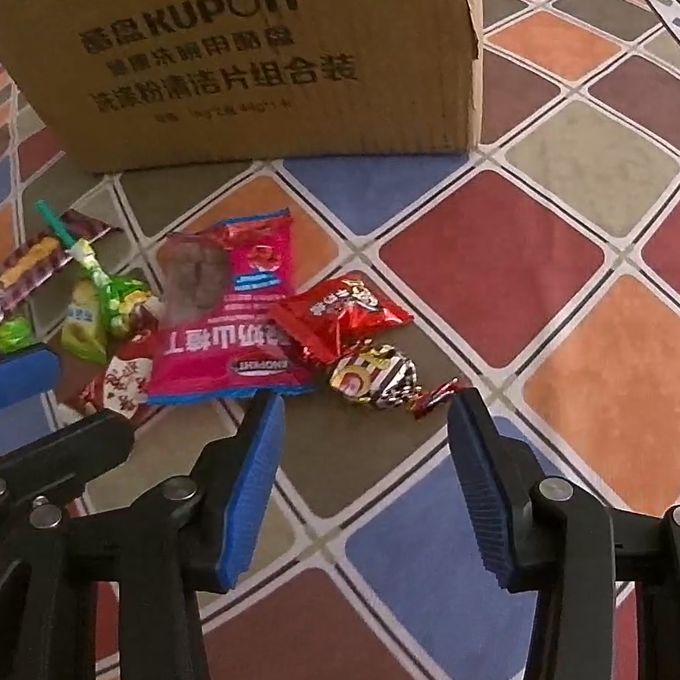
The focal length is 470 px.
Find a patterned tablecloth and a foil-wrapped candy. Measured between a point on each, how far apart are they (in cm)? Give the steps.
Patterned tablecloth: at (625, 405), depth ≈ 13.2 cm
Foil-wrapped candy: at (375, 374), depth ≈ 13.6 cm
Offset across the image ≈ 8.3 cm
Depth offset = 13.6 - 13.2 = 0.4 cm
Total distance = √(offset across the image² + depth offset²) = √(8.3² + 0.4²) = 8.3 cm
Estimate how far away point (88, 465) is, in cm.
10.1
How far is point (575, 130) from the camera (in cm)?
20.2
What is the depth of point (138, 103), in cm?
19.0
